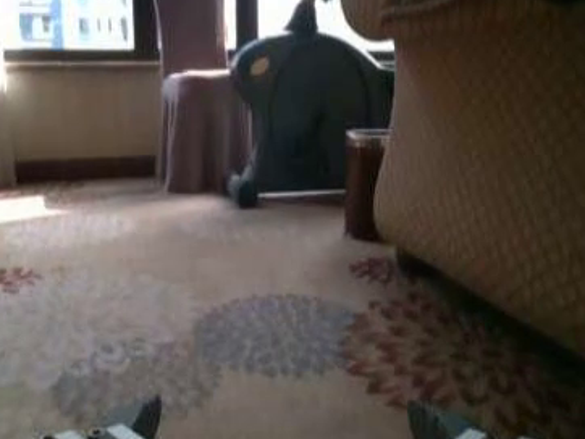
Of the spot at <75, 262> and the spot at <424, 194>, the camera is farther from the spot at <75, 262>.
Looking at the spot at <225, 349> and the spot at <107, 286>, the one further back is the spot at <107, 286>.
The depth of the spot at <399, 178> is 1.34 meters.
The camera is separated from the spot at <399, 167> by 1.35 meters.
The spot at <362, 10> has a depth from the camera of 1.28 meters.
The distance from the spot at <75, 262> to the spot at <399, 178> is 0.90 meters.
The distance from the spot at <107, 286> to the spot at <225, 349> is 0.44 meters.
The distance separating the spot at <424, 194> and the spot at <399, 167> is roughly 0.13 meters.
